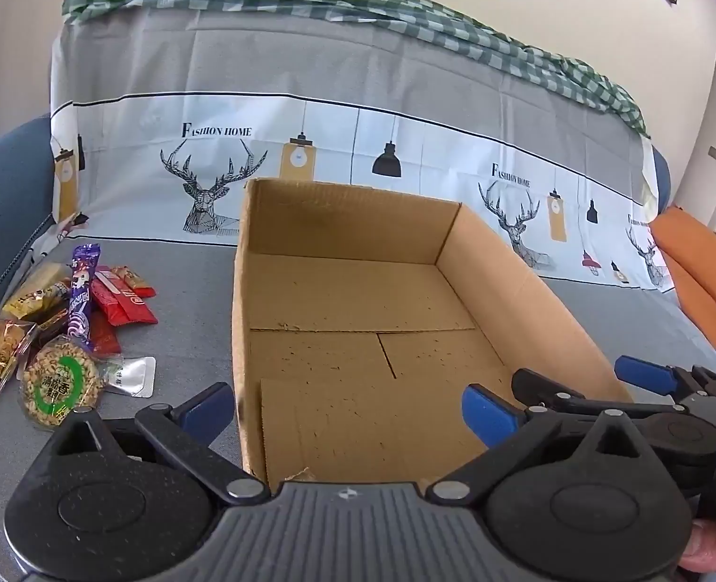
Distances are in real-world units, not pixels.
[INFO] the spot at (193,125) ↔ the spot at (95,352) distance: 0.427 meters
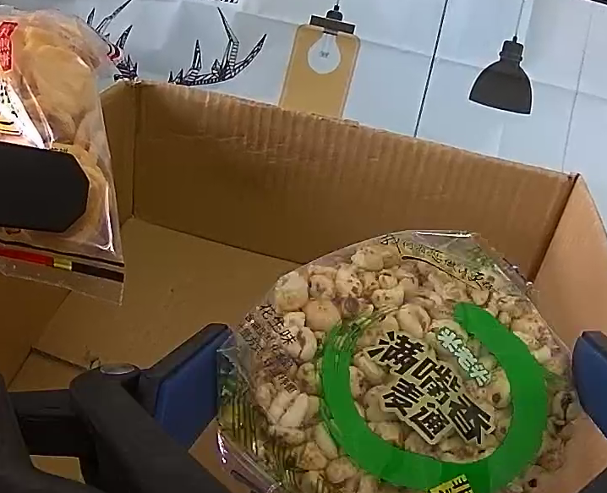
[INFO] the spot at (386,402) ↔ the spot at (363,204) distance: 0.261 meters
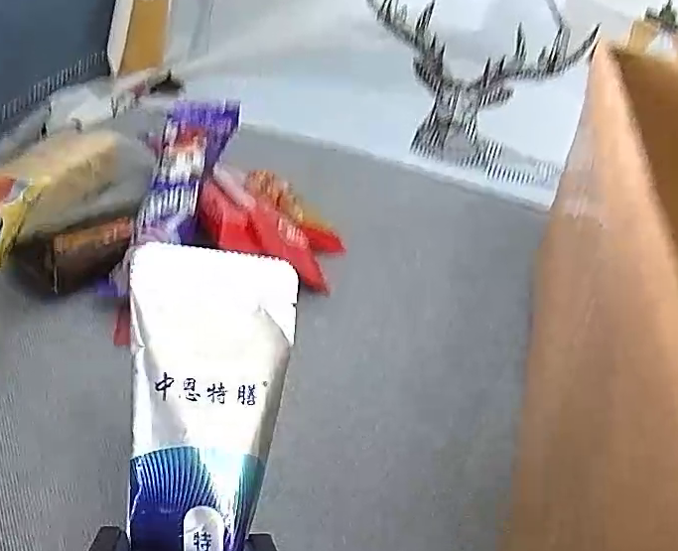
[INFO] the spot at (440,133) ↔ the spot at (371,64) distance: 0.083 meters
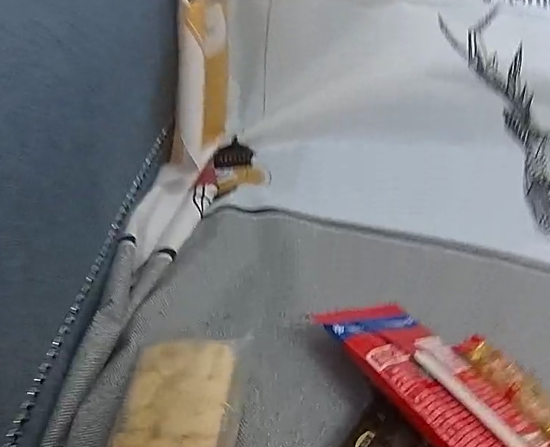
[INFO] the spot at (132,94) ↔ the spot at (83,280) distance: 0.098 meters
